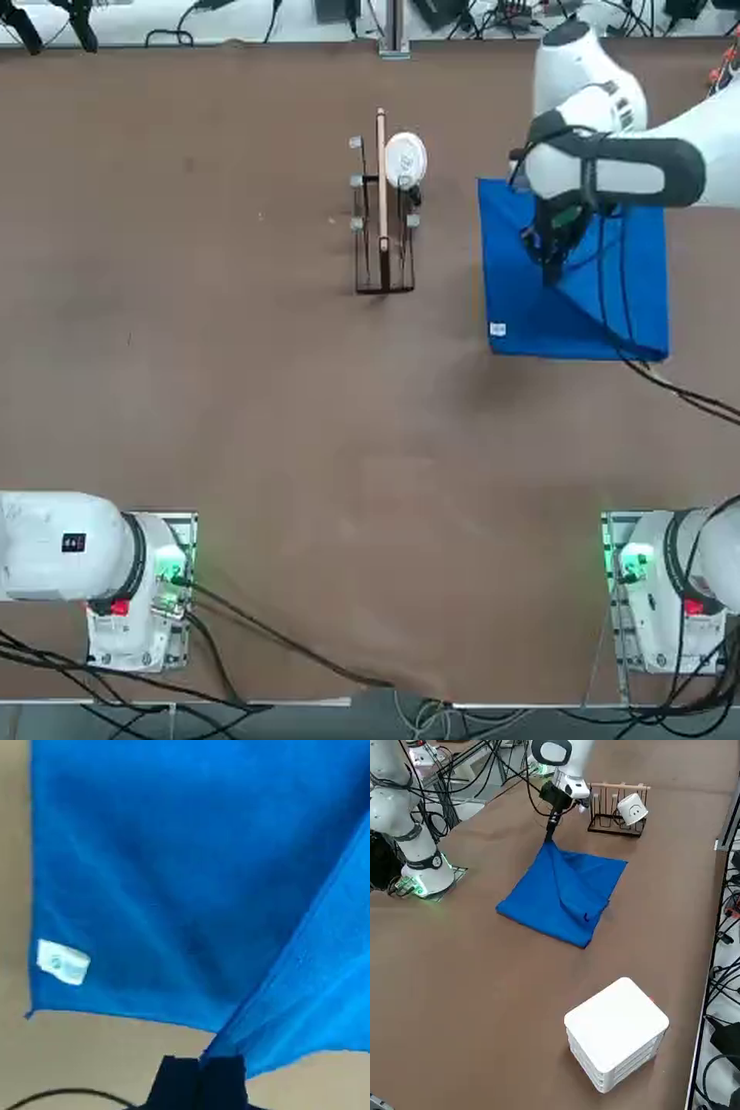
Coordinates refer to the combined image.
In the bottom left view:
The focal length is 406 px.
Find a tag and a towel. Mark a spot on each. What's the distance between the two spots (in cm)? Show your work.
Tag: pixel (62, 963), depth ≈ 26.3 cm
Towel: pixel (236, 850), depth ≈ 24.1 cm
Gap across the image ≈ 13.2 cm
Depth gap = 26.3 - 24.1 = 2.2 cm
Straight-line distance = √(gap across the image² + depth gap²) = √(13.2² + 2.2²) = 13.4 cm
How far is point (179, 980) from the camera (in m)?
0.283
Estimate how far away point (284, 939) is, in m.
0.276
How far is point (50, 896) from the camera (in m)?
0.243
